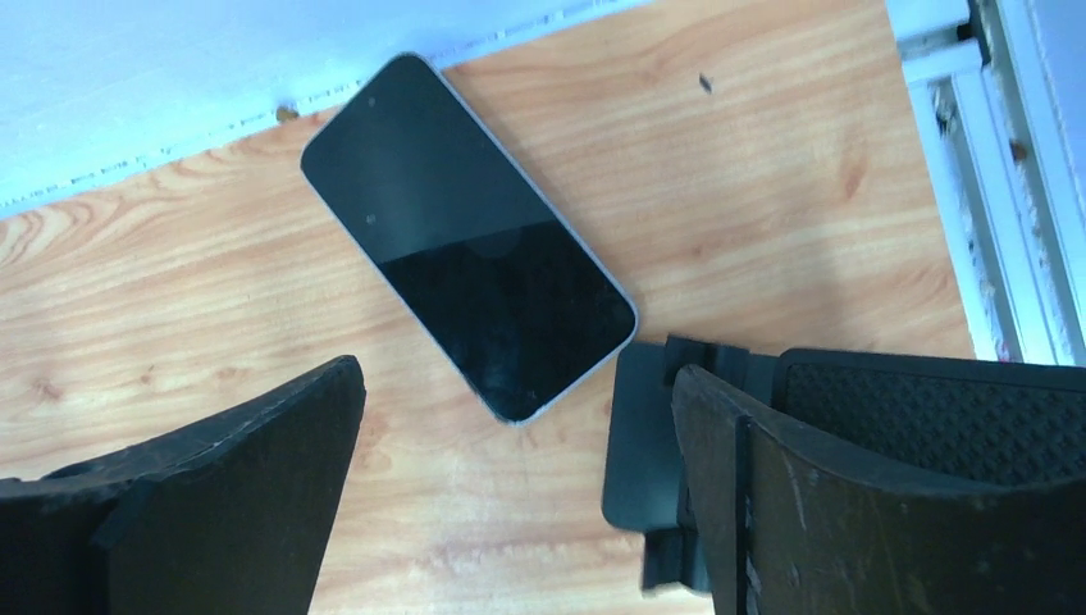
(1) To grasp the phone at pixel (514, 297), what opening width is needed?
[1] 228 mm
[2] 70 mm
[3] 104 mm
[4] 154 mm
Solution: 2
